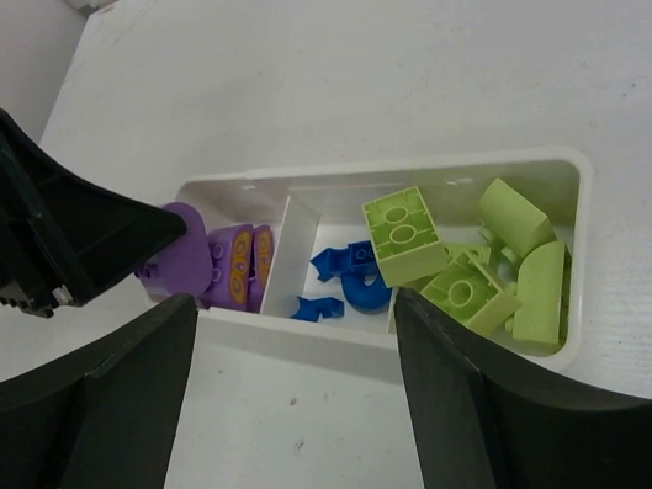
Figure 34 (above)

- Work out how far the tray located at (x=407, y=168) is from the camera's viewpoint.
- 252 millimetres.
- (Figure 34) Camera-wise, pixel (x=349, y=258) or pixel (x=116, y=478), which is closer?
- Pixel (x=116, y=478).
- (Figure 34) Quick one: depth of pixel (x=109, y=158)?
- 552 millimetres.
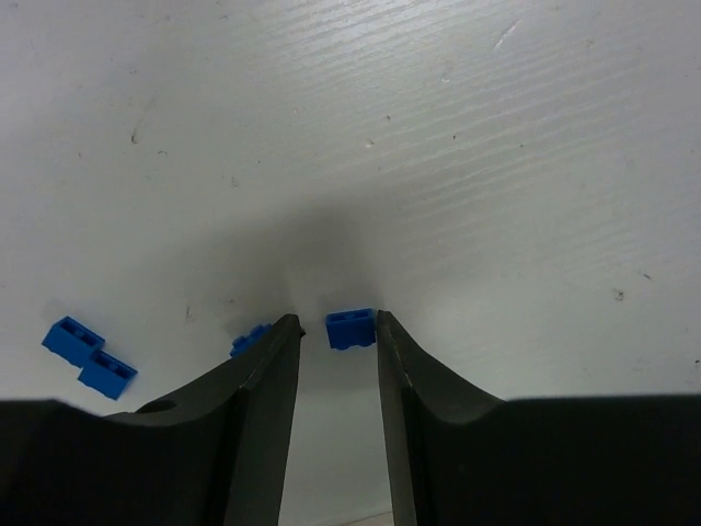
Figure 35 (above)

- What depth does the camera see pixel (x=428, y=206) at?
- 140 millimetres.
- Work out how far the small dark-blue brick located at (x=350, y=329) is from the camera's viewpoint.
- 146 millimetres.
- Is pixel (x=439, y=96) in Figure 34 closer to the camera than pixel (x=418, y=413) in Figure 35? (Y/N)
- N.
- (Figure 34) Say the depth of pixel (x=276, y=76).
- 433 millimetres.
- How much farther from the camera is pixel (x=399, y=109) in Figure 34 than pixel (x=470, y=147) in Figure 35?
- 211 millimetres.
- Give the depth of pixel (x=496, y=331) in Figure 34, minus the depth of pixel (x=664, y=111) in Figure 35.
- 101 millimetres.
